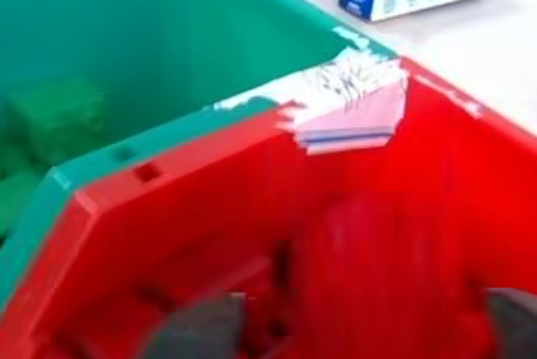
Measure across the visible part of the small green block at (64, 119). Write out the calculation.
Actual size ≈ 3.3 cm
Opposite edges: (22, 133), (103, 107)
Size in pixels = sqrt((103 - 22)^2 + (133 - 107)^2) = 85 px
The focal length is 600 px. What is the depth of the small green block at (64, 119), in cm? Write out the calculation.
Depth = focal length * actual size / size in pixels = 600 * 3.3 / 85 = 23.3 cm
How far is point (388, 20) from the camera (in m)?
0.444
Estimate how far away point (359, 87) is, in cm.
20.9
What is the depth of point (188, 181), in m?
0.158
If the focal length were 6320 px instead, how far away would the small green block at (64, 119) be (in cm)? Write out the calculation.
Depth = focal length * actual size / size in pixels = 6320 * 3.3 / 85 = 245.4 cm
